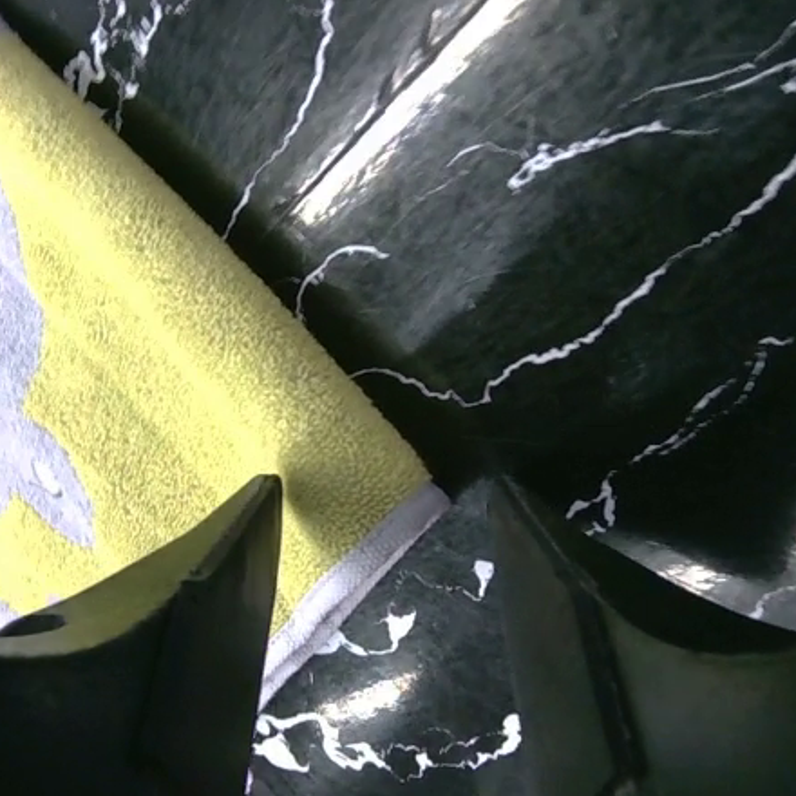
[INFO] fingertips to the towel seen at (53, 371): 11 cm
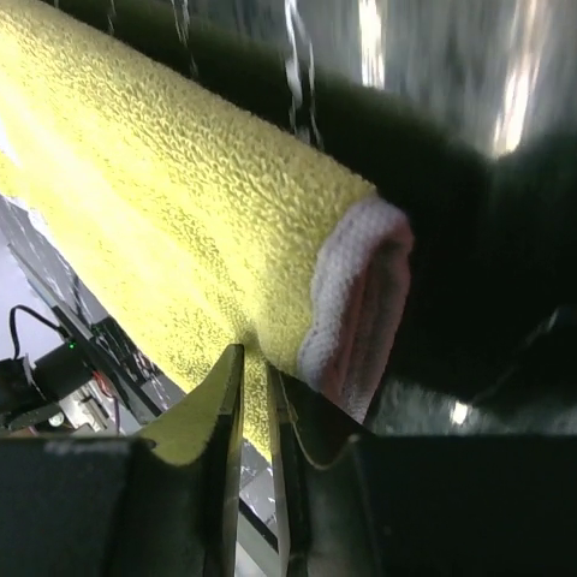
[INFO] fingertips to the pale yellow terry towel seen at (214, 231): 6 cm
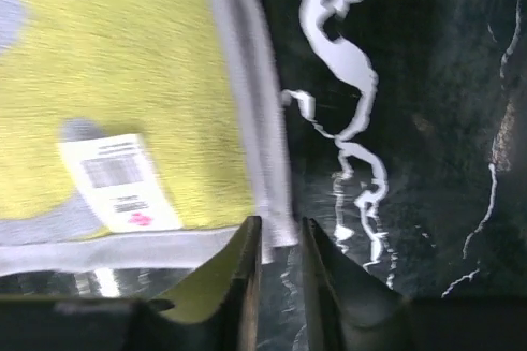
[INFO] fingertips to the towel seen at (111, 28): 9 cm
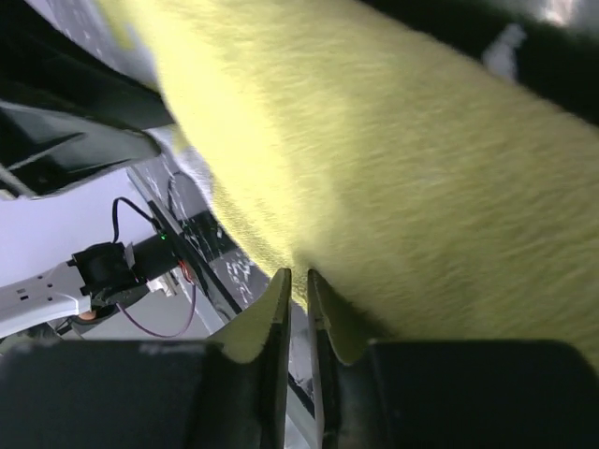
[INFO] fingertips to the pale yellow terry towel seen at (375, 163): 7 cm
